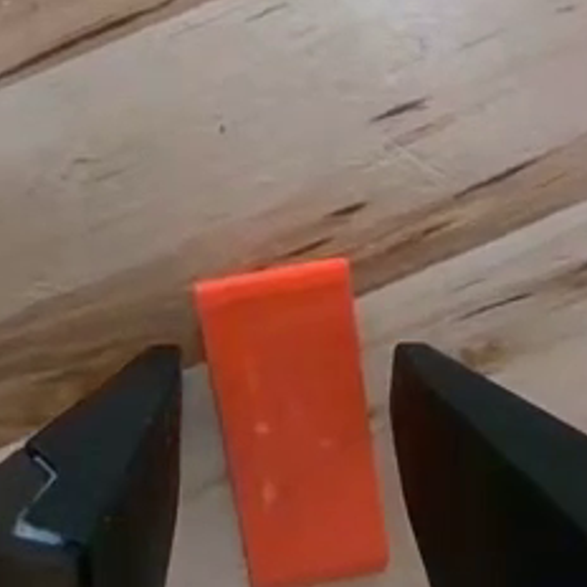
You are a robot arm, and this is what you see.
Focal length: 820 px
[INFO] estimated width of the small red-orange block (cm): 2.0
[INFO] the small red-orange block distance from viewpoint (cm): 11.3
